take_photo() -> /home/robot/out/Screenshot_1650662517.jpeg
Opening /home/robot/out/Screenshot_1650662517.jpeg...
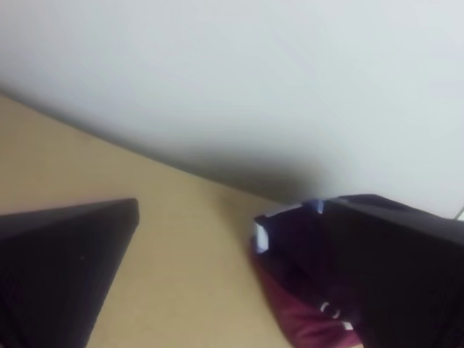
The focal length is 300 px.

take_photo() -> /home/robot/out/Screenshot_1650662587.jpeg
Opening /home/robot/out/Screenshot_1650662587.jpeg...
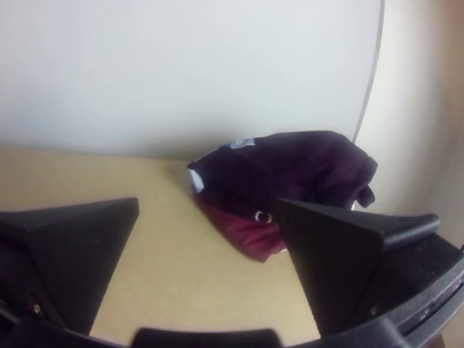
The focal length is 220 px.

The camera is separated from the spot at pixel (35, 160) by 419 millimetres.
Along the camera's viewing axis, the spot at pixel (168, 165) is 517 millimetres out.
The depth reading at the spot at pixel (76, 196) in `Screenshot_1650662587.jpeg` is 367 millimetres.
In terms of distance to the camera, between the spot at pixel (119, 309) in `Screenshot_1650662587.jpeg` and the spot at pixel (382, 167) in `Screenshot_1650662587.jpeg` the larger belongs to the spot at pixel (382, 167) in `Screenshot_1650662587.jpeg`.
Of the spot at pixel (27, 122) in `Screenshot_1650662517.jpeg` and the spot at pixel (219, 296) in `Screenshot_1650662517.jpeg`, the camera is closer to the spot at pixel (219, 296) in `Screenshot_1650662517.jpeg`.
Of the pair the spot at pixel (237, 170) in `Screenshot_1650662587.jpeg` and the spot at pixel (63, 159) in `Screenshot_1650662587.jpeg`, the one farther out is the spot at pixel (63, 159) in `Screenshot_1650662587.jpeg`.
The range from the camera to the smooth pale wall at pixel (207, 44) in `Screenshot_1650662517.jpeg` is 512 millimetres.
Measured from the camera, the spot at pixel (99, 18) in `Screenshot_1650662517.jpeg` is 505 millimetres away.
